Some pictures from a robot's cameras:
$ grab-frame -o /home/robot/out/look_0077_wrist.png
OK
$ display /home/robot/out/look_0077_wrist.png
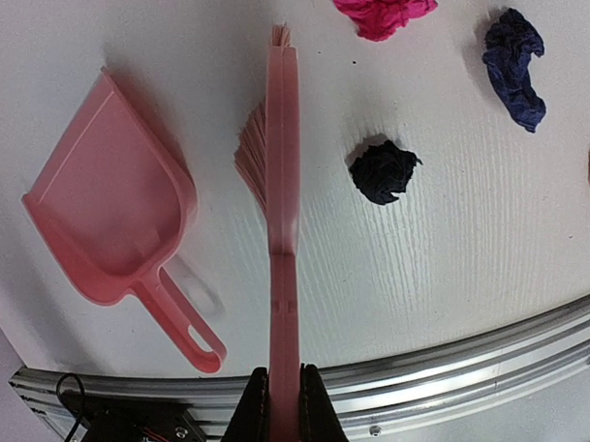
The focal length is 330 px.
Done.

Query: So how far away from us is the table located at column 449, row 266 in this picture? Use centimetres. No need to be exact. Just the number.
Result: 21
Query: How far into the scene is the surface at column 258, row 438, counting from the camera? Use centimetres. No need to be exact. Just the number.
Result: 6
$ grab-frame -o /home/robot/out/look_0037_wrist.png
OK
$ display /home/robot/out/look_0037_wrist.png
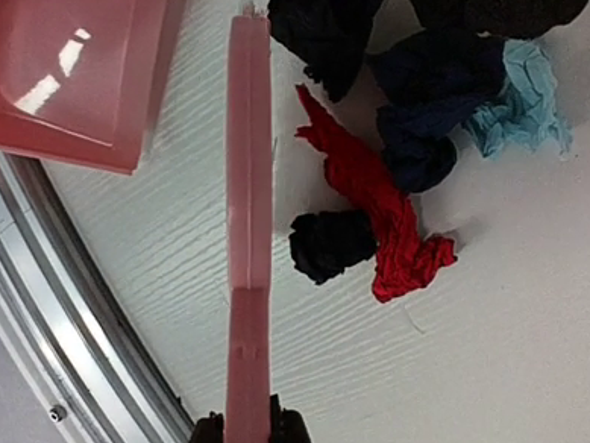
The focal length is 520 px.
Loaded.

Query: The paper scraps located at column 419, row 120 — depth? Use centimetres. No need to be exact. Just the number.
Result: 21
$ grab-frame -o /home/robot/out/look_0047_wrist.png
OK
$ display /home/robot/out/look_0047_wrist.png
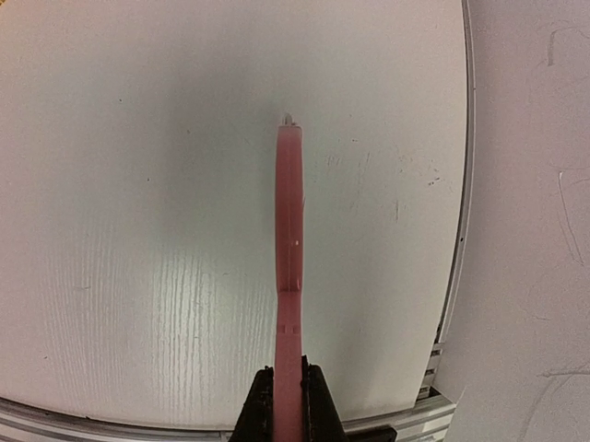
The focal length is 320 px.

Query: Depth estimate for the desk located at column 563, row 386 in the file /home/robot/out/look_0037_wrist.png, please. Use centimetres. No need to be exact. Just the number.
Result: 24
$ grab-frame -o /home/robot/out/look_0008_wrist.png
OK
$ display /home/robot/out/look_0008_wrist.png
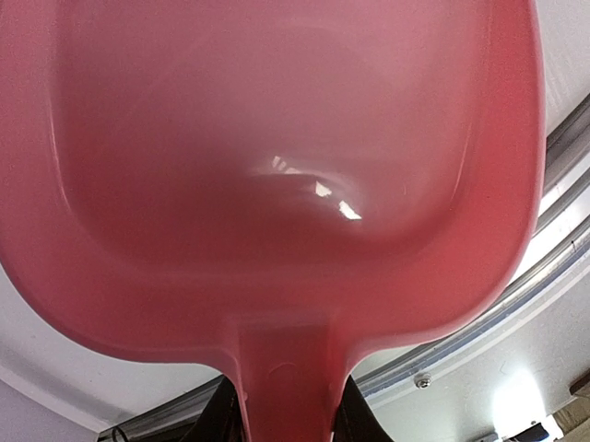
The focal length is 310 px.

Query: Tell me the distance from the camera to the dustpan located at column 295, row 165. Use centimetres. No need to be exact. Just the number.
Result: 8
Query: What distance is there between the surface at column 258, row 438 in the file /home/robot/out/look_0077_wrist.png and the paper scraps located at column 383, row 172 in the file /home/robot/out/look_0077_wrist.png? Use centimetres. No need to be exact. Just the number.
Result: 15
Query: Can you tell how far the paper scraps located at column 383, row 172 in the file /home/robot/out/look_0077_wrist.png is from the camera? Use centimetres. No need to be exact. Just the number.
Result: 17
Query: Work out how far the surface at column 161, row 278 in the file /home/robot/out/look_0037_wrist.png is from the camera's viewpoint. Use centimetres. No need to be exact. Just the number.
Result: 28
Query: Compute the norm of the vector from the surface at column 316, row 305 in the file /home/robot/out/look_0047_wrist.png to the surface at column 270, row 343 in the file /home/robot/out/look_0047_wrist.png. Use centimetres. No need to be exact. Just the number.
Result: 6
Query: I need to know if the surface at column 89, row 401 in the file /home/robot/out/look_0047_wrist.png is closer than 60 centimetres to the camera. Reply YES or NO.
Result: YES
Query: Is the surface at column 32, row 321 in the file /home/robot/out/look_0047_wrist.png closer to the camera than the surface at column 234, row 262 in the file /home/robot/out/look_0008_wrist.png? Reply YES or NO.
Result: NO
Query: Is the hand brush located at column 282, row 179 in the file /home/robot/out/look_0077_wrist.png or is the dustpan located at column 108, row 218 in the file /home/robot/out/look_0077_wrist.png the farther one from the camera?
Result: dustpan
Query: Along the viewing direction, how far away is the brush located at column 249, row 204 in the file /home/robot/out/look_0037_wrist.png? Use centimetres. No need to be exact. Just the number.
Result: 11
